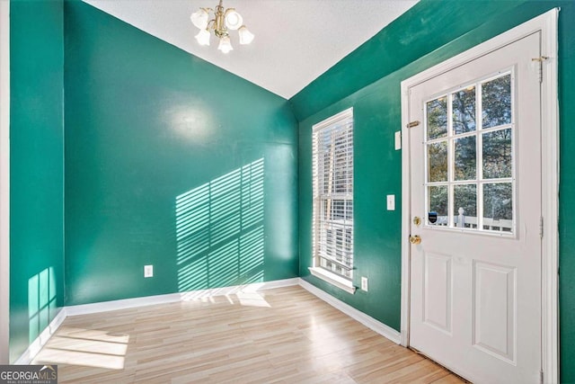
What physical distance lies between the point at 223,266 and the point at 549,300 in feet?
9.34

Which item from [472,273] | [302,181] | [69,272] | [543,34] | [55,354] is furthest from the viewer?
[302,181]

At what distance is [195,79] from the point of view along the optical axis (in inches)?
124

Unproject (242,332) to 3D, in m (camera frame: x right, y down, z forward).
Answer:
(-0.40, 1.23, 2.37)

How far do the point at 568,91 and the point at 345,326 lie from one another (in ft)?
7.29

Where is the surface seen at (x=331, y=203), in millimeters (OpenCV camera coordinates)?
(520, 139, 3217)

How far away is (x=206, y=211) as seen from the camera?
318 centimetres

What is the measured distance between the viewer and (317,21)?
2213 mm

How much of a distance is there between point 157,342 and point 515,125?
9.46ft

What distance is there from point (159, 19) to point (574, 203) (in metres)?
3.47

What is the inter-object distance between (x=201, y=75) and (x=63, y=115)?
1443 mm

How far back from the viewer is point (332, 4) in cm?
200

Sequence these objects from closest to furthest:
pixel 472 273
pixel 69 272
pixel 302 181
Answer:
1. pixel 472 273
2. pixel 69 272
3. pixel 302 181

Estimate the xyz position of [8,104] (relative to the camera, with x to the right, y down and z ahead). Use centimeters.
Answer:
(-150, -47, 145)

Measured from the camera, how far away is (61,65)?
2611mm

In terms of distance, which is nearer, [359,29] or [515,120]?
[515,120]

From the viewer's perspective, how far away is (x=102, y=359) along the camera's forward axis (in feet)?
6.42

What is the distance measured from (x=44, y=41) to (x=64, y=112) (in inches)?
26.4

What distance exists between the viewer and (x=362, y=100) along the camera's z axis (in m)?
2.58

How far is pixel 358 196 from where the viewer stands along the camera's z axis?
267cm

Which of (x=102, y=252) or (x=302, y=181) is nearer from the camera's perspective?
(x=102, y=252)

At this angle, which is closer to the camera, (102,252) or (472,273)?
(472,273)

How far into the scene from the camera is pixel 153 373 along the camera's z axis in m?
1.80
